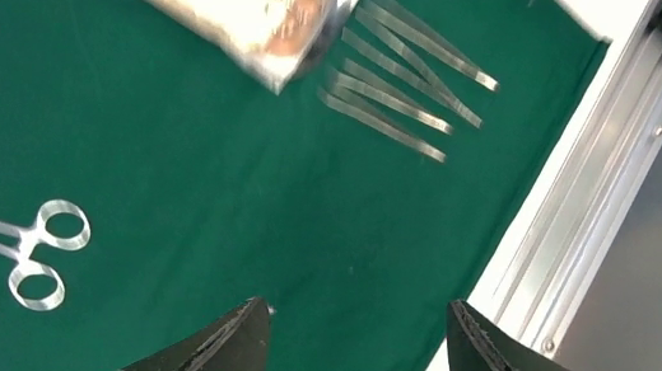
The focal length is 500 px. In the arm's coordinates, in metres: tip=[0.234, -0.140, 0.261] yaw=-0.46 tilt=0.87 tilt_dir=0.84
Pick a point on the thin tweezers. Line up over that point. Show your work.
Thin tweezers: at (394, 17)
Where the gripper would land: (276, 255)
Gap right in the image ≈ 0.092 m
Gap up in the image ≈ 0.190 m
Image right, in the arm's axes = (cos(yaw), sin(yaw)) = (cos(-0.46), sin(-0.46)) = (0.896, -0.444)
Image up, in the arm's axes = (-sin(yaw), cos(yaw)) = (0.444, 0.896)
Move = gap right × image right + gap up × image up = 0.092 × (0.896, -0.444) + 0.190 × (0.444, 0.896) = (0.167, 0.129) m
New position = tip + move = (0.234, -0.140) + (0.167, 0.129) = (0.401, -0.011) m
Distance to move = √(0.167² + 0.129²) = 0.211 m
Lined up before the move (within 0.02 m)? 0.211 ≥ 0.02, so no
